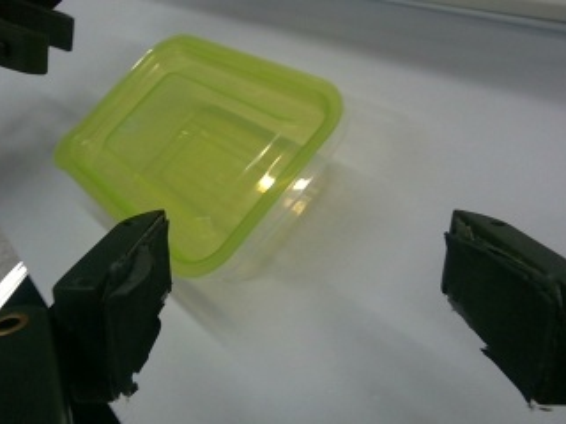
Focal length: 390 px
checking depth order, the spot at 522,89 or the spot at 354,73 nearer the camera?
Closer: the spot at 522,89
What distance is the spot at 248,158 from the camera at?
Approximately 23.8 cm.
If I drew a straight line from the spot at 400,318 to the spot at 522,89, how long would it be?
It comes to 13.5 cm.
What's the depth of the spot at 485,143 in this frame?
Roughly 19.3 cm from the viewpoint.
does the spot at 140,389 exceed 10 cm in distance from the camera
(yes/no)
yes
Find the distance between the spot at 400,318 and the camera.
Close to 16.8 cm.
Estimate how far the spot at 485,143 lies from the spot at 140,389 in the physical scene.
About 21.3 cm.
